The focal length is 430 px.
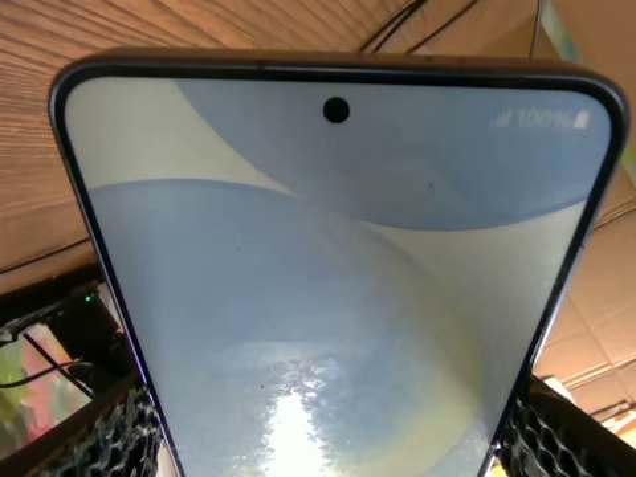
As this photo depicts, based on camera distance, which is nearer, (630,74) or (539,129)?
(539,129)

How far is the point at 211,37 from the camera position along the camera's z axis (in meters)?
0.220

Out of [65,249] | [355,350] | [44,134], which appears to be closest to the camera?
[355,350]

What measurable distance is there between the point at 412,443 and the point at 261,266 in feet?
0.173

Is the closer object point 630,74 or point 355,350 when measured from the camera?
point 355,350

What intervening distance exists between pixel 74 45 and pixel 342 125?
0.523 ft

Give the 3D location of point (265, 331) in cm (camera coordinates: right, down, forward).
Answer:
(-0.9, 1.6, 7.5)

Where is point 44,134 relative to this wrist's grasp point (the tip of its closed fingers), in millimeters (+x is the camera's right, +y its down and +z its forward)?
(-136, -84, 119)

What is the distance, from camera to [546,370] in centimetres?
97.4

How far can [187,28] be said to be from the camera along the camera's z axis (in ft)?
0.654

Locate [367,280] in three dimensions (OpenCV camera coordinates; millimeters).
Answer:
(8, 7, 68)

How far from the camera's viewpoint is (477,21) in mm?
561

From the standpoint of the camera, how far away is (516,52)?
2.803 ft

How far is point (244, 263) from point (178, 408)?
3.9 cm

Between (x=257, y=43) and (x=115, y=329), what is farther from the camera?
(x=115, y=329)

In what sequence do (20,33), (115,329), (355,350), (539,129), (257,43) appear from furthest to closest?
(115,329) → (257,43) → (20,33) → (355,350) → (539,129)

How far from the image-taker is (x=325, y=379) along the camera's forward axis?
0.080 meters

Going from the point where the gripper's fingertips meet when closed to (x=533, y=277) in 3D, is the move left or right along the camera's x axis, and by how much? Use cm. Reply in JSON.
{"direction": "right", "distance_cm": 3.0}

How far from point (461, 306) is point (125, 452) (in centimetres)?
6.4

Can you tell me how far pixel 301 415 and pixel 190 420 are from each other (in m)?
0.023

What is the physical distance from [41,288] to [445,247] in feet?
1.713

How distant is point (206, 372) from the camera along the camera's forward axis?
81 mm

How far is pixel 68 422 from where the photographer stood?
0.071m

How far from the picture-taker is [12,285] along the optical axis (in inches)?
16.88

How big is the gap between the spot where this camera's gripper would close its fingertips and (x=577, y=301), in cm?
101.6

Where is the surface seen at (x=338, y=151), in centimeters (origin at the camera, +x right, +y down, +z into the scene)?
(0.3, -1.1, 5.7)

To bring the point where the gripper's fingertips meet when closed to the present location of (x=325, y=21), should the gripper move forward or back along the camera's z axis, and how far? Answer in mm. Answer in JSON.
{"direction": "forward", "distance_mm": 186}
